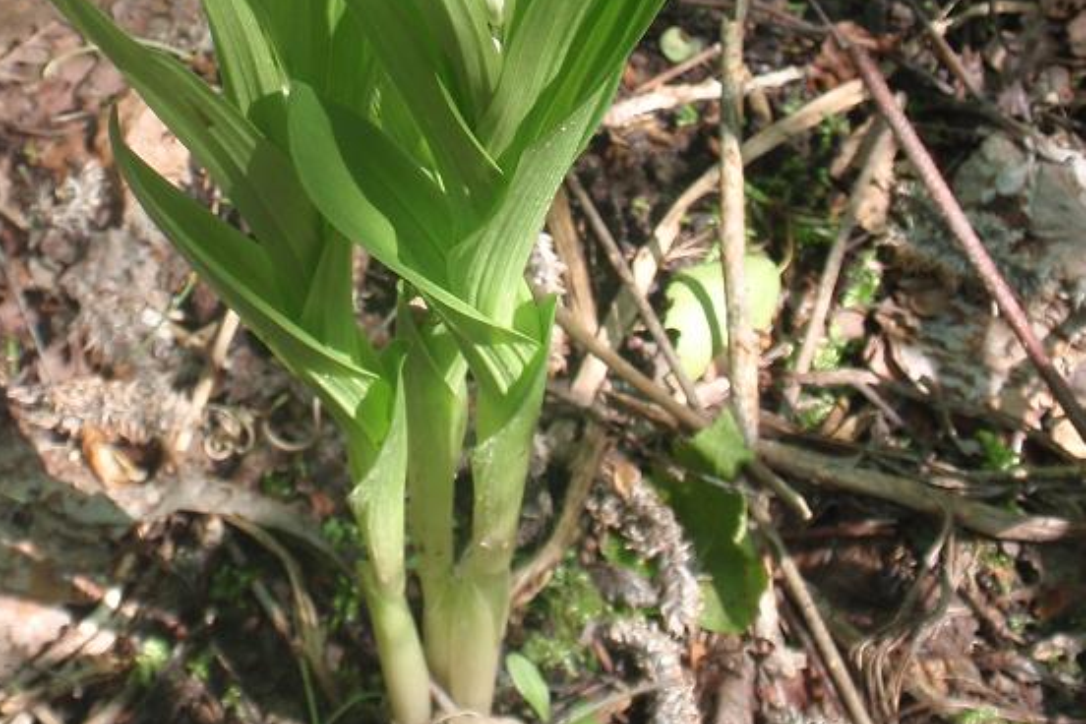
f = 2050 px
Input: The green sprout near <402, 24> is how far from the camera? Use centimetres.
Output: 33.0 cm
